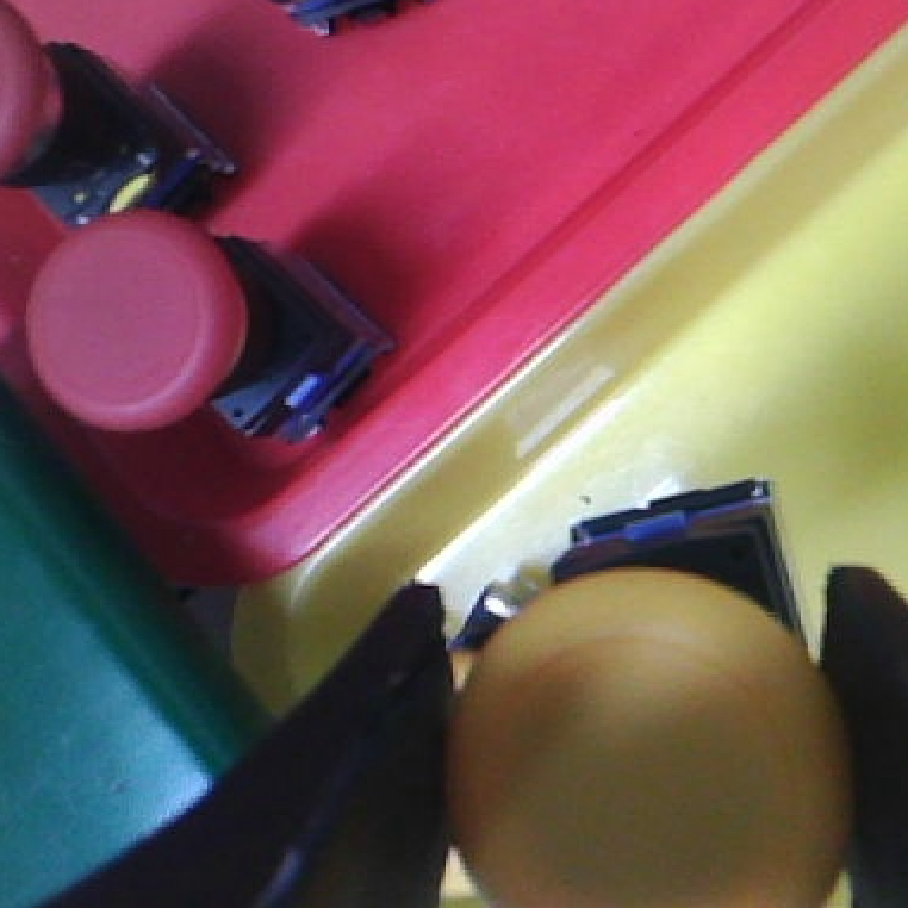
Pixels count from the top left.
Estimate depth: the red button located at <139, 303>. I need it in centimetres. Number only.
20.2

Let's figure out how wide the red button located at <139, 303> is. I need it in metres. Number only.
0.038

